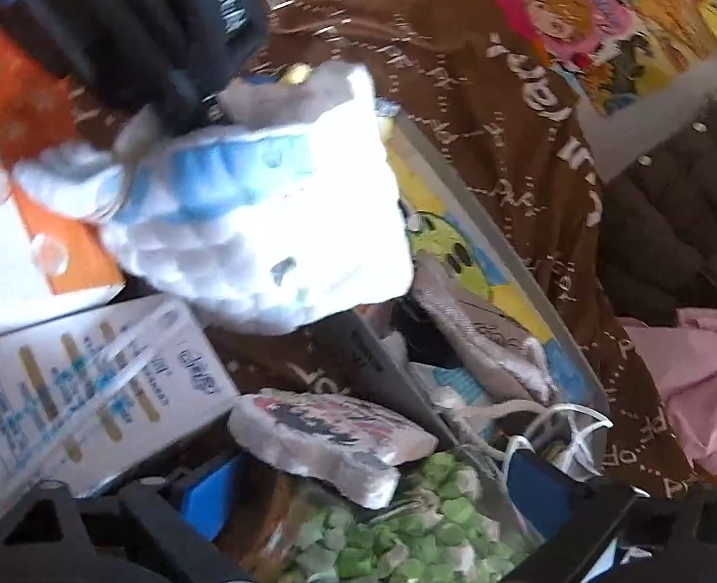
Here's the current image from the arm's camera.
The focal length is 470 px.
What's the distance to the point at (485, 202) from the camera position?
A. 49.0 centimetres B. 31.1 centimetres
A.
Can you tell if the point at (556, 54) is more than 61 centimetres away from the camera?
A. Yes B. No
A.
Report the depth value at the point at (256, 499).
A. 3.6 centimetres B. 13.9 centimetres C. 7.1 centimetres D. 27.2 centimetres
B.
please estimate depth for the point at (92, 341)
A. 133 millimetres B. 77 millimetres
A.
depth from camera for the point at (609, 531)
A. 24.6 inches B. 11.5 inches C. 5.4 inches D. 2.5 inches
D.
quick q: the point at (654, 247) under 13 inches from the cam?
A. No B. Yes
A.
